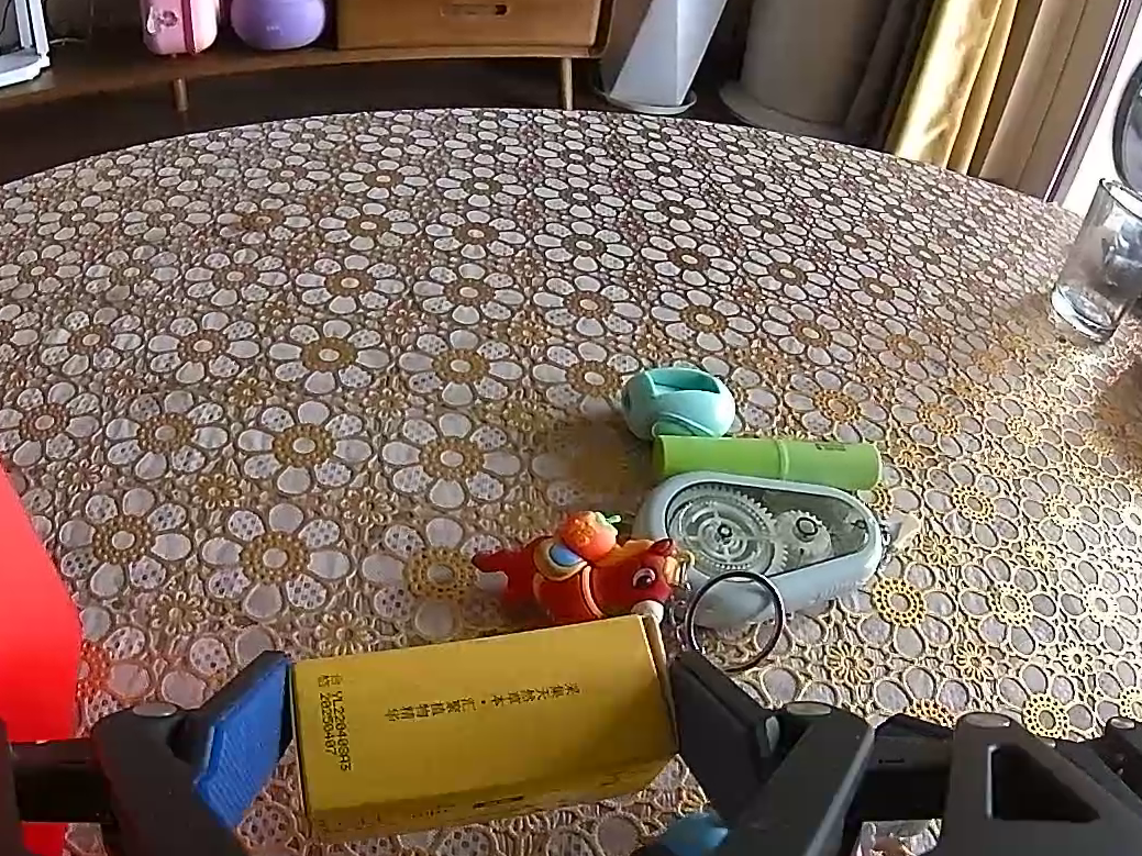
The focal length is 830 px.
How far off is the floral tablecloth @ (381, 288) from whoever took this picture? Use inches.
The floral tablecloth @ (381, 288) sits 12.7 in from the camera.
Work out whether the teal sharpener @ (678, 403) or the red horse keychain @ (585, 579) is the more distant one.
Of the two, the teal sharpener @ (678, 403) and the red horse keychain @ (585, 579), the farther is the teal sharpener.
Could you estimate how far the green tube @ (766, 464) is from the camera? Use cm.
The green tube @ (766, 464) sits 25.2 cm from the camera.
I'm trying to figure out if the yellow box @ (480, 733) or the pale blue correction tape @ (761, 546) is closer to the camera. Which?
Between the yellow box @ (480, 733) and the pale blue correction tape @ (761, 546), the one that comes first in depth is the yellow box.
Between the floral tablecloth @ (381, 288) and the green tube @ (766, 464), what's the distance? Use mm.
As the crow flies, the floral tablecloth @ (381, 288) to the green tube @ (766, 464) is 165 mm.
